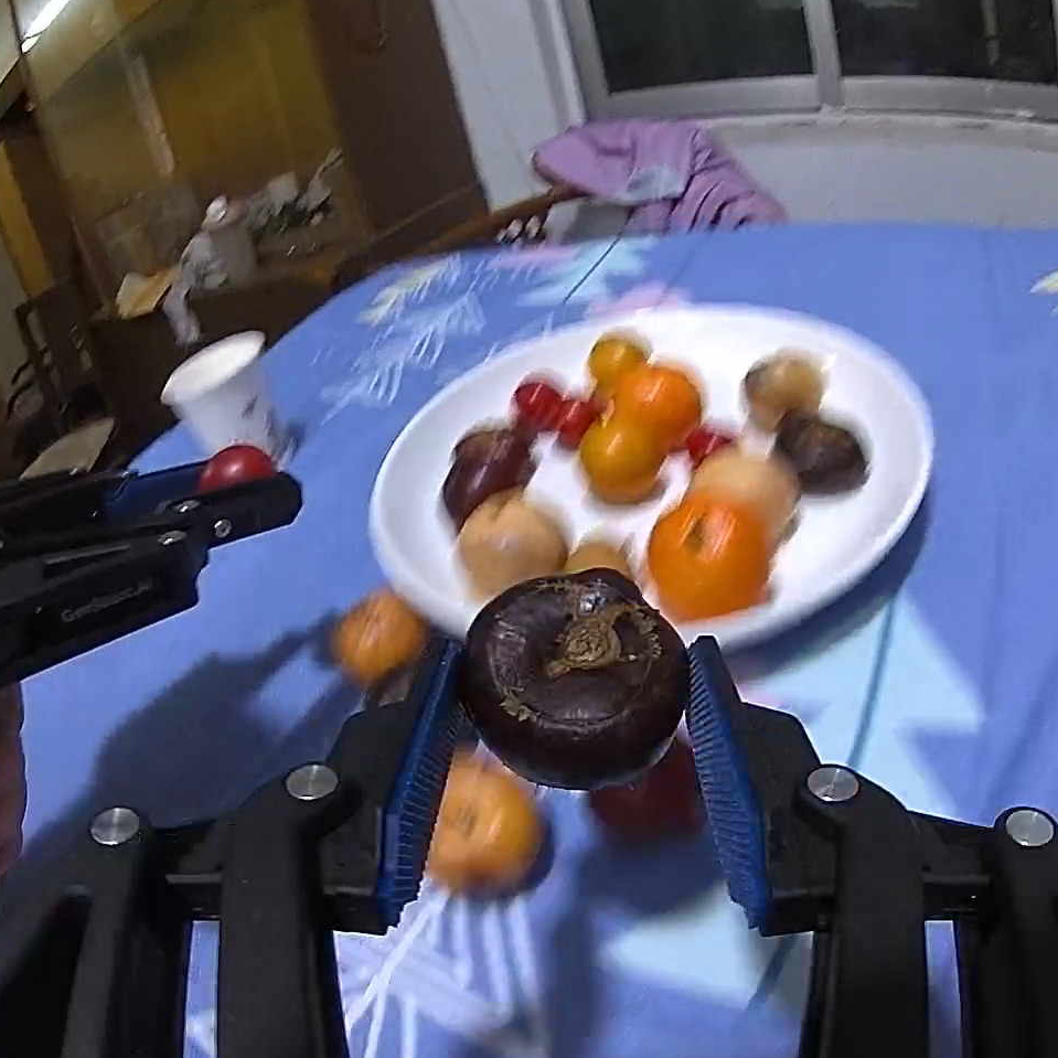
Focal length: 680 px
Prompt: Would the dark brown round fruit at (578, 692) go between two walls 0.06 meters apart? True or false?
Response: true

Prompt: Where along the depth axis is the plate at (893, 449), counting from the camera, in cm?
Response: 27.8 centimeters or so.

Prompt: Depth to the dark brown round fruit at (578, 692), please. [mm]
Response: Approximately 113 millimeters.

